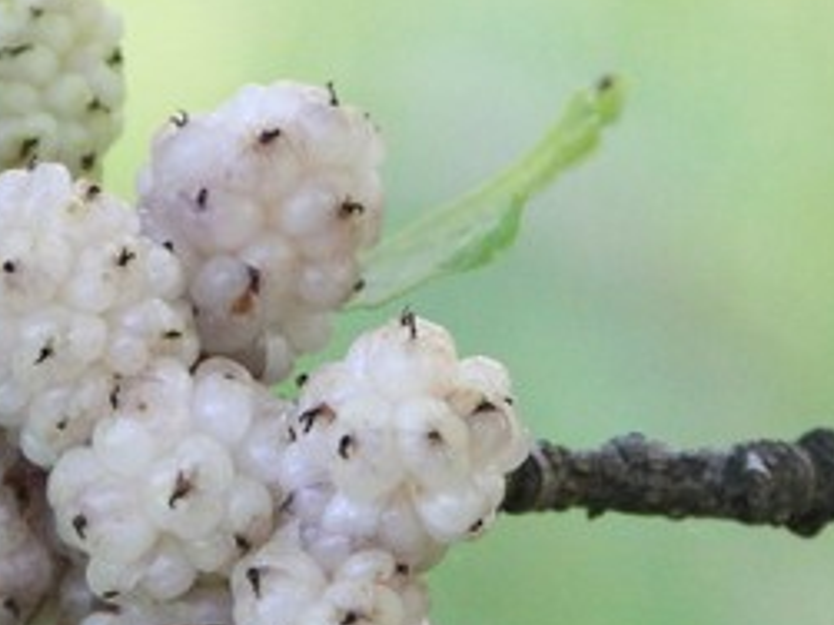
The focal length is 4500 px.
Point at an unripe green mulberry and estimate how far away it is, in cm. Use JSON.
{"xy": [28, 61], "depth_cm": 26.8}
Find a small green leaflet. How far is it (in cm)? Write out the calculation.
Pixel: (486, 207)
Edge pixels: (357, 307), (623, 94)
Apparent size = sqrt((623 - 357)^2 + (307 - 94)^2) = 341 px
True size ≈ 2.1 cm
Depth = focal length * true size / apparent size = 4500 * 2.1 / 341 = 27.7 cm
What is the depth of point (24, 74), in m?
0.269
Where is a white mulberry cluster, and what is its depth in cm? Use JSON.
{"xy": [84, 374], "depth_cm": 25.7}
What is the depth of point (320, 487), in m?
0.252
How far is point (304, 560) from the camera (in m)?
0.250
